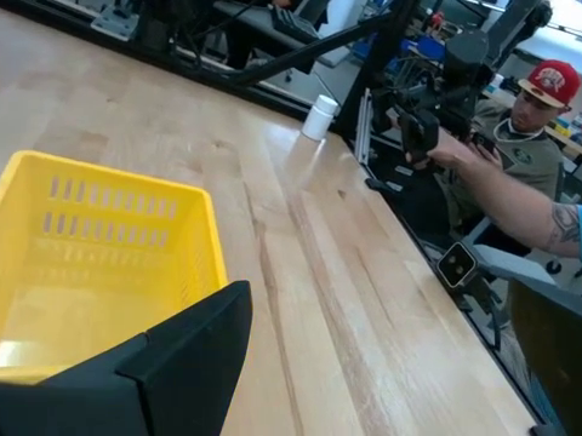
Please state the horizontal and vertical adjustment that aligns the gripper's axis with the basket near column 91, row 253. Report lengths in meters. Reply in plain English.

In the tool frame, pointing the fingers straight at the basket near column 91, row 253 calls for a shift of 0.181 meters left and 0.055 meters down.

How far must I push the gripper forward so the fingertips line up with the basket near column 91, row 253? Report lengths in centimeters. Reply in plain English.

In the gripper's forward direction, the gap from the tips to the basket near column 91, row 253 measures 14.4 centimeters.

